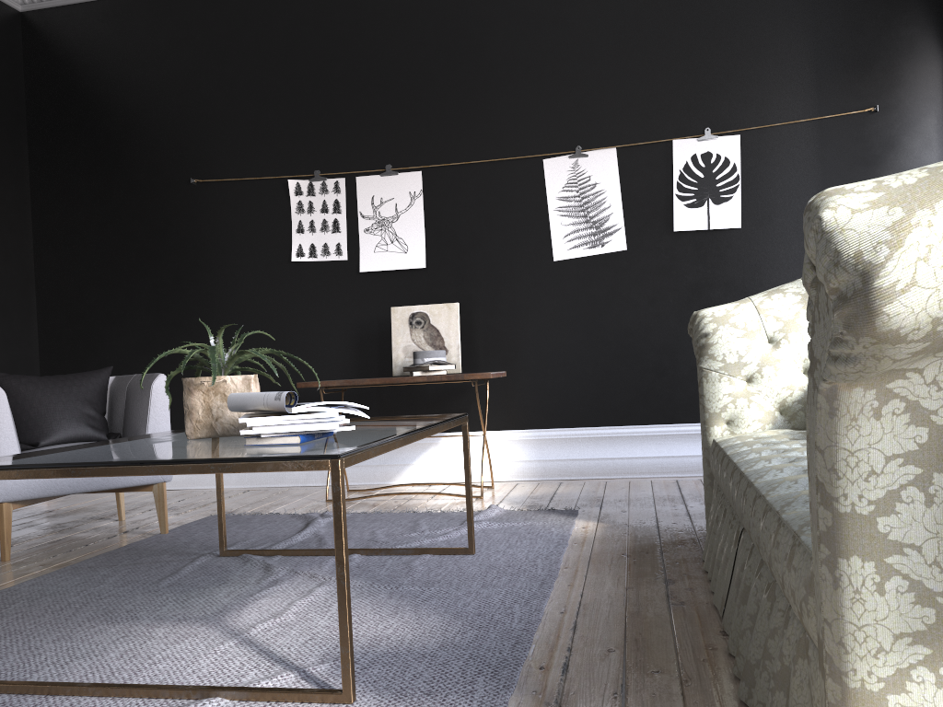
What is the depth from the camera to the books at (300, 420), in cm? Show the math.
Edges: (239, 421), (345, 418)
Actual size parallel to the image plane ≈ 29.7 cm
Size in the image = √((345 − 239)² + (421 − 418)²) = 106 px
Focal length ≈ 820 px
Depth = focal length × actual size ÷ size in the image = 820 × 29.7 ÷ 106 = 229.8 cm
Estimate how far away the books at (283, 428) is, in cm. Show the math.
Edges: (240, 431), (340, 426)
Actual size parallel to the image plane ≈ 28.1 cm
Size in the image = √((340 − 240)² + (431 − 426)²) = 100 px
Depth = focal length × actual size ÷ size in the image = 820 × 28.1 ÷ 100 = 230.4 cm
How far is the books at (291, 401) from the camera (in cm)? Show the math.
Edges: (228, 405), (367, 406)
Actual size parallel to the image plane ≈ 40.1 cm
Size in the image = √((367 − 228)² + (406 − 405)²) = 139 px
Depth = focal length × actual size ÷ size in the image = 820 × 40.1 ÷ 139 = 236.6 cm
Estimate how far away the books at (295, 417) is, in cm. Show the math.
Edges: (238, 420), (338, 414)
Actual size parallel to the image plane ≈ 27.8 cm
Size in the image = √((338 − 238)² + (420 − 414)²) = 100 px
Depth = focal length × actual size ÷ size in the image = 820 × 27.8 ÷ 100 = 228.0 cm
